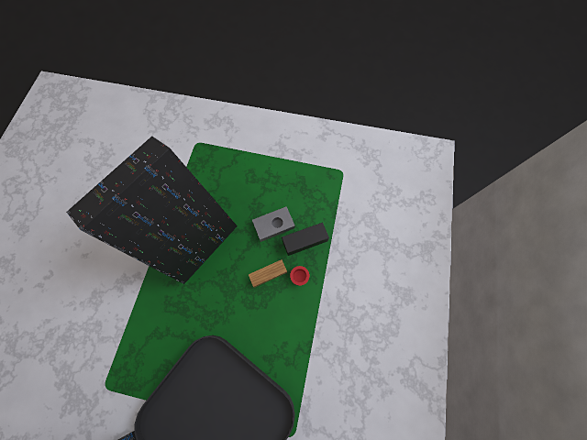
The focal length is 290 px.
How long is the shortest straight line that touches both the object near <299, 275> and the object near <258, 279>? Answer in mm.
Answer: 7
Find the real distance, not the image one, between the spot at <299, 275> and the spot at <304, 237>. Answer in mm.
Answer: 68
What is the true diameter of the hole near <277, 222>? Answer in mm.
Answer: 21
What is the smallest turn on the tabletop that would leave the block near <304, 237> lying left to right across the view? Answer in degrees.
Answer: 20
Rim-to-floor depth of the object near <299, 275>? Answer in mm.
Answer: 11
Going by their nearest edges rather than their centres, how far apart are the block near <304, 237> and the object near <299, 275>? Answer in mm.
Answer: 26
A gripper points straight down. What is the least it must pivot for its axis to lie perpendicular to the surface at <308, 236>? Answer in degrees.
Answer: 0
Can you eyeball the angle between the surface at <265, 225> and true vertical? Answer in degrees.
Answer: 90
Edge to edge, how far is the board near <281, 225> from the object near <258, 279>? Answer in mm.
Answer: 49
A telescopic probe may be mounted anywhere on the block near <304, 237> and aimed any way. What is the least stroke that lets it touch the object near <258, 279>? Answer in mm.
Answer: 14
